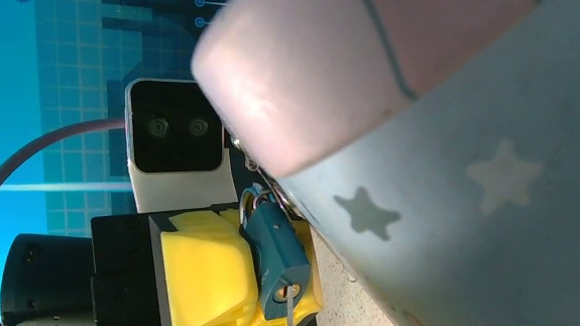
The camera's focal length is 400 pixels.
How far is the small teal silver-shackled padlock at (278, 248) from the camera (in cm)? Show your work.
Actual span ≈ 1.4 cm
Opposite edges: (256, 254), (301, 243)
Span in pixels = √((301 − 256)² + (254 − 243)²) = 46 px
Distance = focal length × actual span / span in pixels = 400 × 1.4 / 46 = 12.2 cm
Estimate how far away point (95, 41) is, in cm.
69.9
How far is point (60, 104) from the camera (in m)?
0.696
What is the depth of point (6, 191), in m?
0.688
